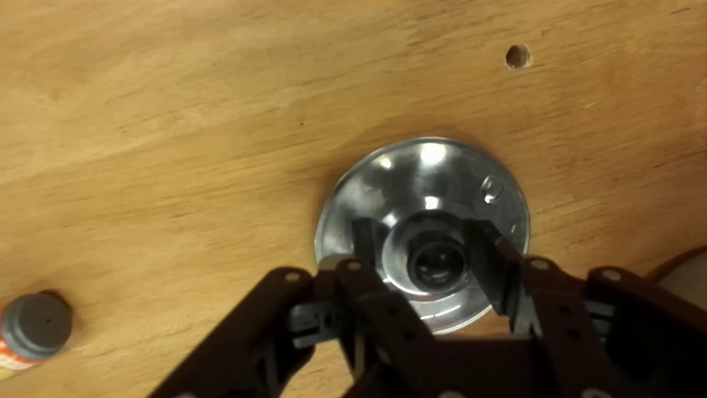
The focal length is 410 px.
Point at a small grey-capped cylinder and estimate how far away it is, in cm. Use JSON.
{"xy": [41, 326], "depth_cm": 16.5}
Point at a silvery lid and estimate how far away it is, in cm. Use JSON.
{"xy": [419, 172], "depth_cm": 16.5}
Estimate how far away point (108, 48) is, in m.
0.152
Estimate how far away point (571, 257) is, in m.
0.196
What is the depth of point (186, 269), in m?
0.182
